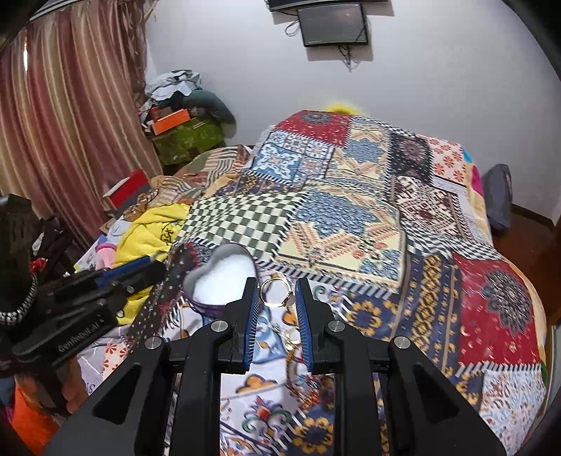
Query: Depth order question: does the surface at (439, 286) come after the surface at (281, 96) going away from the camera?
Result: no
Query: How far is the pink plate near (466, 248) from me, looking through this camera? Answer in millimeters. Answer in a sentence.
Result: I don't see the pink plate anywhere in the frame.
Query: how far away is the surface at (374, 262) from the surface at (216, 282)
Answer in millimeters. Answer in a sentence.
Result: In the real scene, the surface at (216, 282) and the surface at (374, 262) are separated by 204mm, point to point.
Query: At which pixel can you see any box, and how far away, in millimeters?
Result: (220, 280), 268mm
